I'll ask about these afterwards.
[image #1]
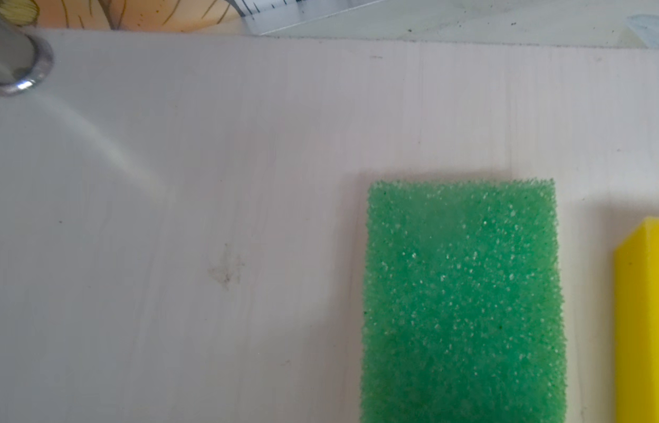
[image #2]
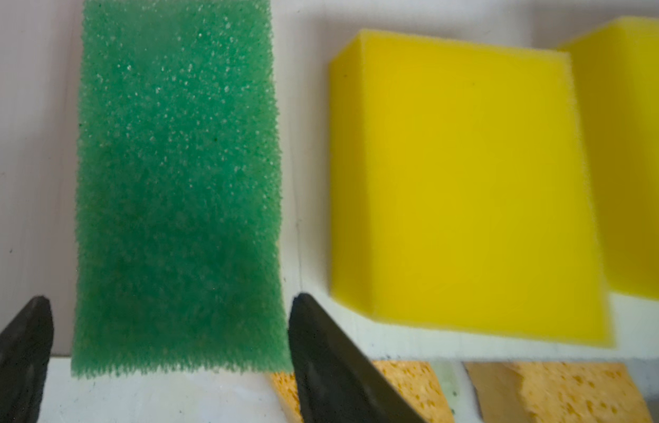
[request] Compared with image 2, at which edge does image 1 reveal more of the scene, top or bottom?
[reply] top
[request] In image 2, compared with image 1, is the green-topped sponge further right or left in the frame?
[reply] left
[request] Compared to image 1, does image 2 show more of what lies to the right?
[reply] yes
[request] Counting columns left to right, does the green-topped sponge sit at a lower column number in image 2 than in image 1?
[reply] yes
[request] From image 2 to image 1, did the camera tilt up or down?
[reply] up
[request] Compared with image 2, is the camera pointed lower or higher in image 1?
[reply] higher
